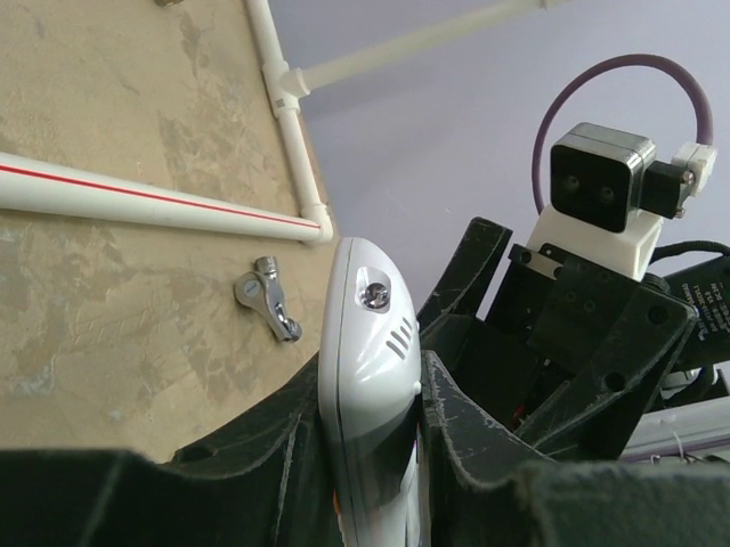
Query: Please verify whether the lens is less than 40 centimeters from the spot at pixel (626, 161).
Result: Yep.
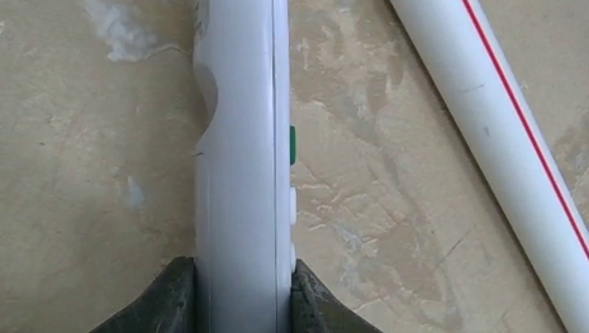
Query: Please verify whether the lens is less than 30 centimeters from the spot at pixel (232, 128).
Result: Yep.
